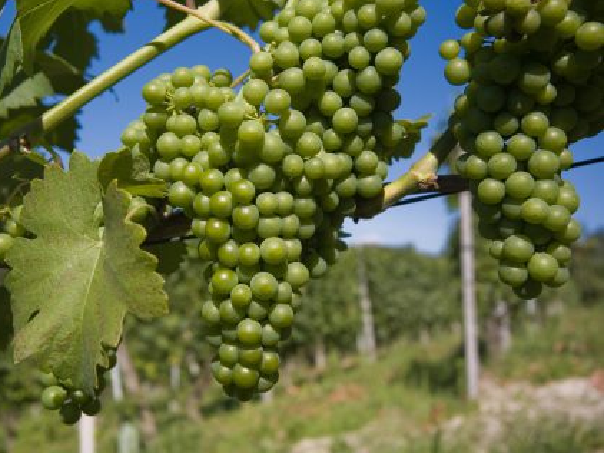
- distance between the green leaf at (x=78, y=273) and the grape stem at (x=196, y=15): 148 millimeters
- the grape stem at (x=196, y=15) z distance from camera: 483 millimeters
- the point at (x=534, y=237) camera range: 407 millimeters
